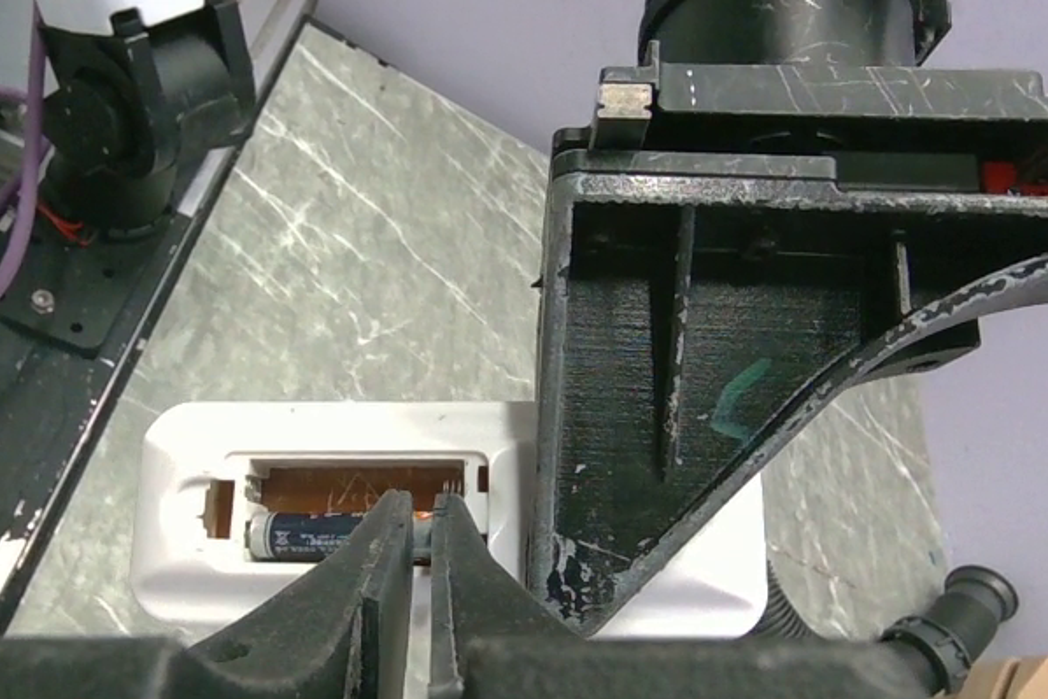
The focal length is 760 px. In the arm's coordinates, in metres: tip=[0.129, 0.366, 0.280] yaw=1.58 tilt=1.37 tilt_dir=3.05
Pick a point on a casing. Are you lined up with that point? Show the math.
Casing: pixel (200, 570)
Spot straight below the gripper: (185, 683)
Error right in the image ≈ -0.035 m
Error up in the image ≈ -0.010 m (as if seen from straight overhead; perspective puts the point's pixel above the landing spot)
Image right, in the arm's axes = (cos(yaw), sin(yaw)) = (cos(1.58), sin(1.58)) = (-0.009, 1.000)
Image up, in the arm's axes = (-sin(yaw), cos(yaw)) = (-1.000, -0.009)
Move = error right × image right + error up × image up = -0.035 × (-0.009, 1.000) + (-0.010) × (-1.000, -0.009) = (0.010, -0.035) m
Target = tip + move = (0.129, 0.366) + (0.010, -0.035) = (0.139, 0.331) m
Length of the move = √(0.010² + (-0.035)²) = 0.036 m
Lined up (within 0.02 m)? 0.036 ≥ 0.02, so no
